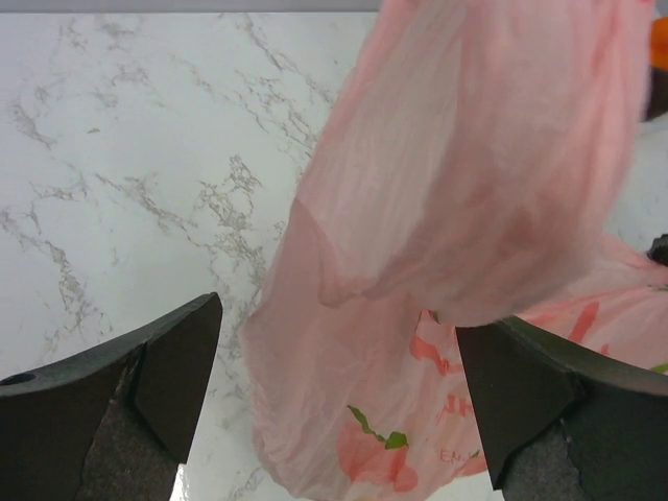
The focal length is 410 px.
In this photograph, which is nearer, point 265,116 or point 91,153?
point 91,153

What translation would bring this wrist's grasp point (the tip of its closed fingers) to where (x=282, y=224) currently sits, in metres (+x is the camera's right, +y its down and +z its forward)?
(-0.060, -0.048, 0.292)

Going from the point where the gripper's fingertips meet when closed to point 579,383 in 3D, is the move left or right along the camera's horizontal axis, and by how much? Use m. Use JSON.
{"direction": "right", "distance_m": 0.046}

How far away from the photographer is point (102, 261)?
1.276ft

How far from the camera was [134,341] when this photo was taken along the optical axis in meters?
0.099

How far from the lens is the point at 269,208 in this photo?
0.444 metres

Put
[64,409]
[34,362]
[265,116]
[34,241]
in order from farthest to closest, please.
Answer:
1. [265,116]
2. [34,241]
3. [34,362]
4. [64,409]

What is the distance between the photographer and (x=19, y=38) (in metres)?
0.457

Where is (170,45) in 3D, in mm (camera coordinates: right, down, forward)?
(-207, -253, 496)

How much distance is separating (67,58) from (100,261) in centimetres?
25.3

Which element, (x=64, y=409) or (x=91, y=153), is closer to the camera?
(x=64, y=409)

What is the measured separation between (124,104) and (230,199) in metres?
0.165

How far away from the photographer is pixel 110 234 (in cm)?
39.9

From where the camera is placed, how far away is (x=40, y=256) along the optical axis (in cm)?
37.9

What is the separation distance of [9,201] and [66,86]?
0.147 metres

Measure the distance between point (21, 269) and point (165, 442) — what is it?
0.366 meters

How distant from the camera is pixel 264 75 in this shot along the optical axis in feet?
1.666

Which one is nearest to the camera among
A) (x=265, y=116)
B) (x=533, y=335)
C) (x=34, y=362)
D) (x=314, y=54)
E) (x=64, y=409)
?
(x=64, y=409)

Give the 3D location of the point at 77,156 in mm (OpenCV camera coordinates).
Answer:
(-273, -100, 421)

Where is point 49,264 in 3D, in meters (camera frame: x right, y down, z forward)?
(-0.271, 0.012, 0.378)

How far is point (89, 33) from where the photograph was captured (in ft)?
1.569

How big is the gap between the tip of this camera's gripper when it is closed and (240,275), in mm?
280

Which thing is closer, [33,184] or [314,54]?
[33,184]

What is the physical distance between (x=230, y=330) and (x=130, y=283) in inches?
4.10

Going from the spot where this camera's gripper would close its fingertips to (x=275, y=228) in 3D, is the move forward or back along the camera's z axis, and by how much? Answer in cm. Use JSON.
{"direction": "forward", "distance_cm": 28.8}

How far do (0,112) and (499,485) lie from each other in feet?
1.791

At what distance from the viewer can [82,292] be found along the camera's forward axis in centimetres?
37.5
